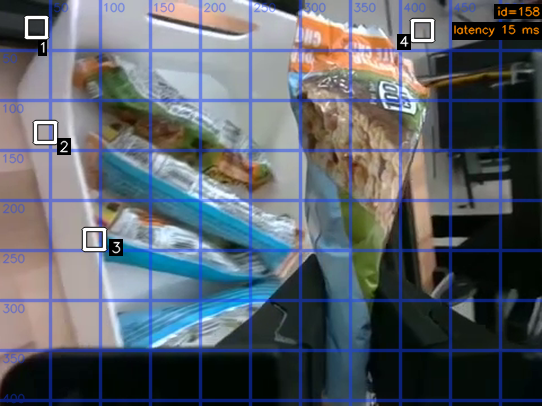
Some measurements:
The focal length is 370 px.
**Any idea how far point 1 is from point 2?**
2.0 inches

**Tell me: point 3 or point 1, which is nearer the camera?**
point 3

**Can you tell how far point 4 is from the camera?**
113.6 inches

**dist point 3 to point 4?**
132.5 inches

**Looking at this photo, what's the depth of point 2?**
5.7 inches

